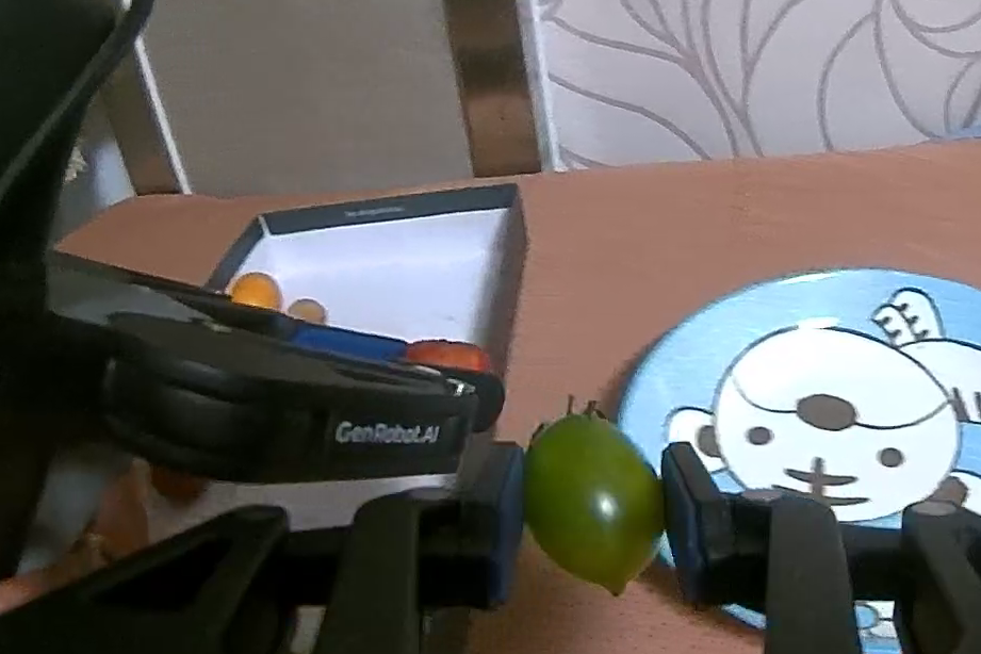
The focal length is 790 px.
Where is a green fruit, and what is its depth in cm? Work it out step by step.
Location: (589, 489)
Endpoints: (530, 443), (652, 556)
Apparent size = √((652 − 530)² + (556 − 443)²) = 166 px
True size ≈ 3.0 cm
Distance from the camera = focal length × true size ÷ apparent size = 790 × 3.0 ÷ 166 = 14.3 cm
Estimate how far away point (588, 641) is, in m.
0.252
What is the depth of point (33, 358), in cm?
10.3
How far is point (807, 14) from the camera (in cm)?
59.4
